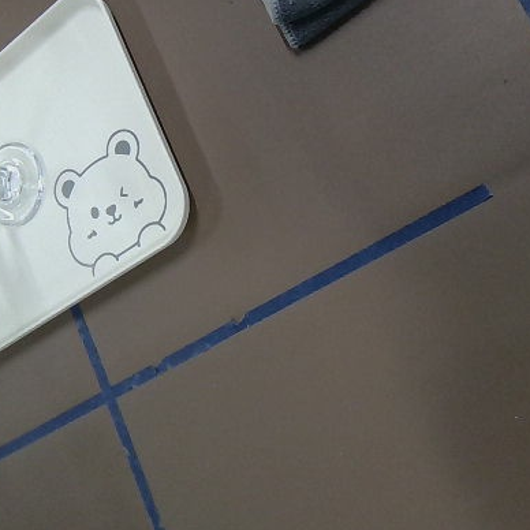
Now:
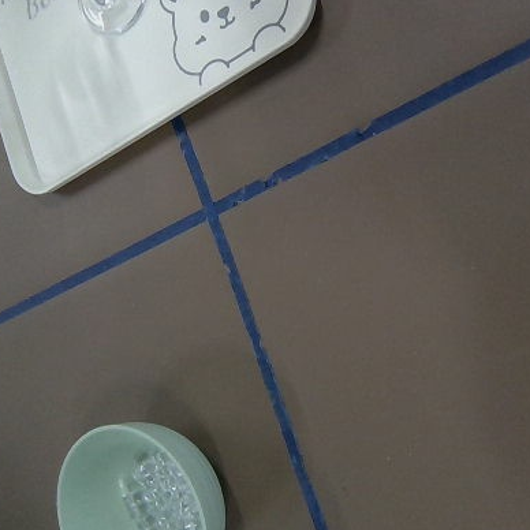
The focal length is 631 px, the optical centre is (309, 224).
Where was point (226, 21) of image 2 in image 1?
[113, 218]
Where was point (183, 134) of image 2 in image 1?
[81, 321]
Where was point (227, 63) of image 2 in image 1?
[116, 257]
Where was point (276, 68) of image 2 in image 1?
[160, 262]
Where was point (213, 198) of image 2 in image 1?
[111, 383]
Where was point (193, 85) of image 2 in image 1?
[87, 276]
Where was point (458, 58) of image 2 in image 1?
[314, 258]
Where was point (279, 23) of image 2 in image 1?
[160, 222]
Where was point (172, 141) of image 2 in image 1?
[71, 327]
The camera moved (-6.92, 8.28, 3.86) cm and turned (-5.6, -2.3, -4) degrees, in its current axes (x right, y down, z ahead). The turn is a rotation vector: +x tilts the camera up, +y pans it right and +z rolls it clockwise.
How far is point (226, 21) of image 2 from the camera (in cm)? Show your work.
Same point in image 1: (113, 218)
Lens distortion: small
Corrected for the turn = (113, 218) rotated by (5.6, 2.3, 4) degrees = (142, 144)
Parallax in y = 144 - 21 = 123 px
Pixels from centre = 144 - 224 = -80 px
Depth = (focal length * move down - pixels from centre * move ahead) / parallax = (631 * 8.28 - (-80) * 3.86) / 123 = (5224.68 - (-308.8)) / 123 = 5533.48 / 123 = 45.0 cm
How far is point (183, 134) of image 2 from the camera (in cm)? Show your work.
Same point in image 1: (81, 321)
Lens distortion: small
Corrected for the turn = (81, 321) rotated by (5.6, 2.3, 4) degrees = (107, 243)
Parallax in y = 243 - 134 = 109 px
Pixels from centre = 243 - 224 = 19 px
Depth = (focal length * move down - pixels from centre * move ahead) / parallax = (631 * 8.28 - 19 * 3.86) / 109 = (5224.68 - 73.34) / 109 = 5151.34 / 109 = 47.3 cm
